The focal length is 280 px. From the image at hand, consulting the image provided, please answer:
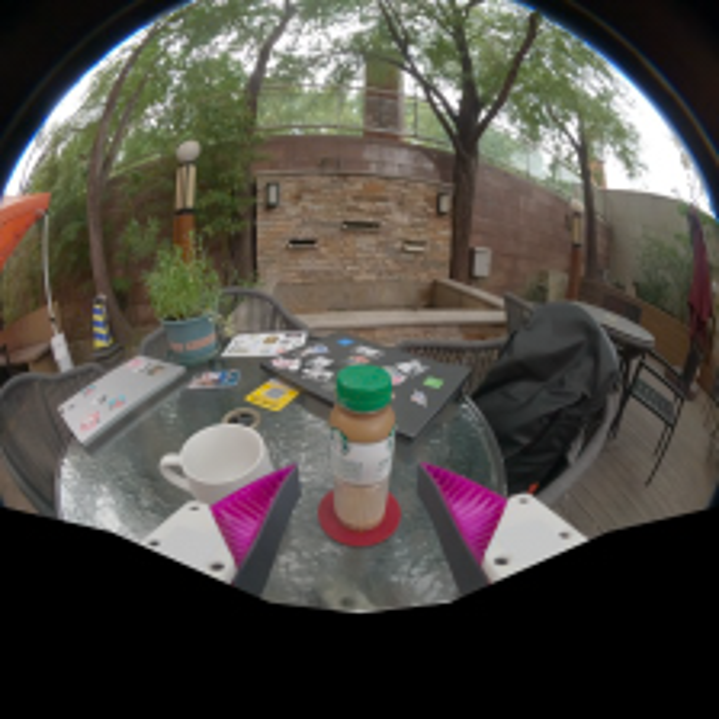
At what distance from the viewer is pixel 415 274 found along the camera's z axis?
3.743 m

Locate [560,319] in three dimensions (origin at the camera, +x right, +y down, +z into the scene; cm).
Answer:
(39.5, -7.6, 44.6)

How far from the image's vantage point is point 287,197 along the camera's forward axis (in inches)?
112.23

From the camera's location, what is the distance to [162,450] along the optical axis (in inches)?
10.52

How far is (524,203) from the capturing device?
3790 mm

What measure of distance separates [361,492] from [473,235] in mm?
4471

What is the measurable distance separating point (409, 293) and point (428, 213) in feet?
3.907

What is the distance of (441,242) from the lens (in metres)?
3.657

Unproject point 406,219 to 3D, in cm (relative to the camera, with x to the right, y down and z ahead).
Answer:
(61.9, -184.2, 339.5)

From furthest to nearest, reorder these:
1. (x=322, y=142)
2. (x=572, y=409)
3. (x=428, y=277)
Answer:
(x=428, y=277) → (x=322, y=142) → (x=572, y=409)

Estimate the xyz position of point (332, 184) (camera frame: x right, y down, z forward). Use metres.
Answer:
(-0.333, -2.116, 2.949)

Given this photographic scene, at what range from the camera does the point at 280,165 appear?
2.668 m

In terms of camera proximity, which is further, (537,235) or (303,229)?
(537,235)

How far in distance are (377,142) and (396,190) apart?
29.60 inches

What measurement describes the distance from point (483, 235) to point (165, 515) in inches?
185.64

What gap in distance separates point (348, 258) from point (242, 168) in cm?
175.9

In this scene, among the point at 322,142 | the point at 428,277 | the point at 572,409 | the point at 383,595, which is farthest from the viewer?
the point at 428,277

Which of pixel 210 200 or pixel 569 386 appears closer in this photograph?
pixel 569 386

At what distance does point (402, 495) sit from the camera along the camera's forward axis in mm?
243

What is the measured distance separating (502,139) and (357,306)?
3978mm

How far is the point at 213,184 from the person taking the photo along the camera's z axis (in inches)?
79.48

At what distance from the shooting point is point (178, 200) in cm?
172.9

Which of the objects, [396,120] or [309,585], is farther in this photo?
[396,120]
